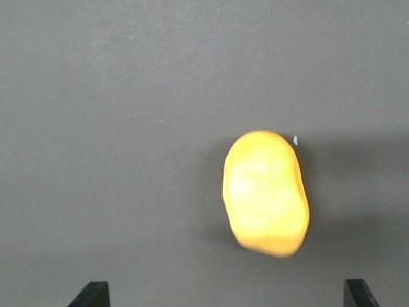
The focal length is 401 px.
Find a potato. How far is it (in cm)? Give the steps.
Pixel: (266, 192)
Endpoints: (248, 132), (279, 257)
Size in the image = √((279 - 248)² + (257 - 132)²) = 129 px
Actual size ≈ 9.3 cm
Distance = focal length · actual size / size in the image = 401 · 9.3 / 129 = 28.9 cm
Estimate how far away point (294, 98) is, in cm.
30.9
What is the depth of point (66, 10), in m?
0.30
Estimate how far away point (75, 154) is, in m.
0.32
